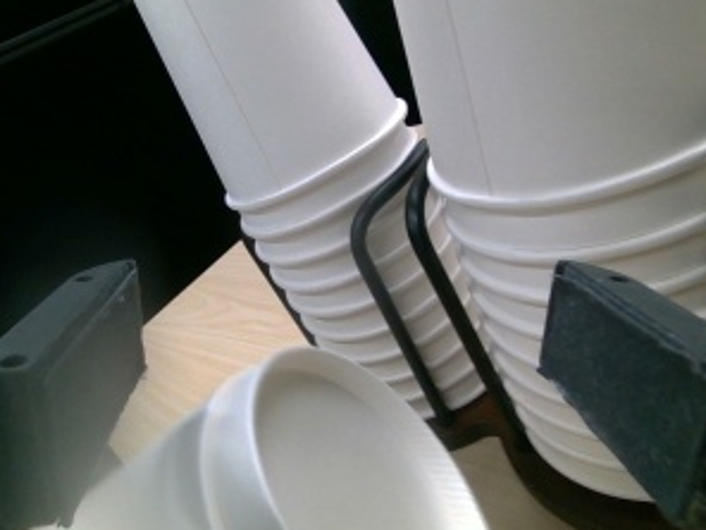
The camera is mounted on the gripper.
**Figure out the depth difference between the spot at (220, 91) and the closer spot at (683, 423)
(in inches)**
4.3

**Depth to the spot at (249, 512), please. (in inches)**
2.9

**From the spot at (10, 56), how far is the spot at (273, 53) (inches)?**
46.4

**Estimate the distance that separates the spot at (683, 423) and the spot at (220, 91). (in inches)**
6.5

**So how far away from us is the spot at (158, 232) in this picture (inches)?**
50.5

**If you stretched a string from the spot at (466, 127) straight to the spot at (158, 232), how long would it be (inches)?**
49.7

